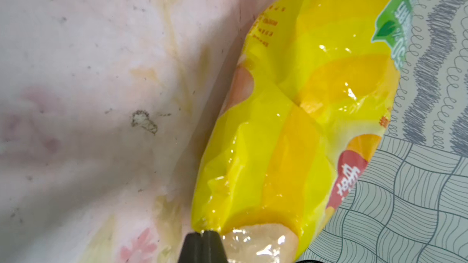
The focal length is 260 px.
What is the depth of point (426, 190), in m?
0.39
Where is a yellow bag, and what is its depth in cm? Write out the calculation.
Position in the image: (301, 125)
Edges: (249, 33), (396, 88)
Size in the image = sqrt((396 - 249)**2 + (88 - 33)**2) = 157 px
Real size ~ 8.0 cm
Distance from the camera = focal length * real size / size in the image = 260 * 8.0 / 157 = 13.2 cm
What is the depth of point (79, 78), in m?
0.09
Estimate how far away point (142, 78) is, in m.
0.11
